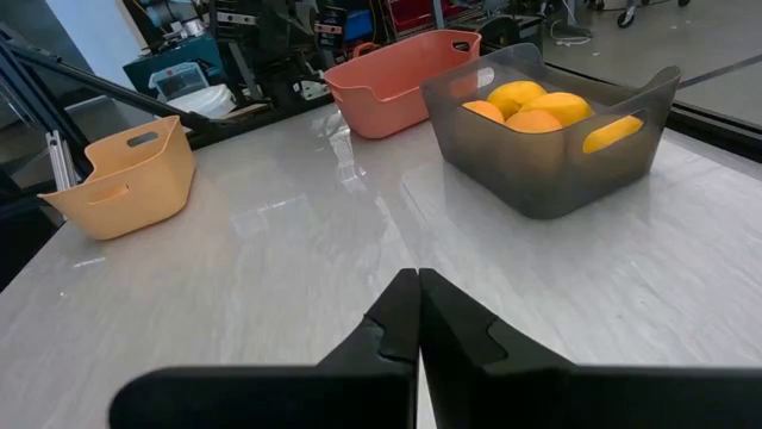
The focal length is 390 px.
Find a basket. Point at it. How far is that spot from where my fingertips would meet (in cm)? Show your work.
Where the fingertips would meet: pixel (417, 282), depth ≈ 10.9 cm
Basket: pixel (532, 167), depth ≈ 27.5 cm
Forward = object depth - fingertip depth = 27.5 - 10.9 = 16.6 cm
Right of the fingertips ≈ 9.9 cm
Down from the fingertips ≈ -5.3 cm
Straight-line distance = sqrt(forward^2 + right^2 + down^2) = sqrt(16.6^2 + 9.9^2 + (-5.3)^2) = 20.0 cm
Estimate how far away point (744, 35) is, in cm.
201.8
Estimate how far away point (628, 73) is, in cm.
202.4
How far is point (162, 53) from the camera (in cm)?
229.4
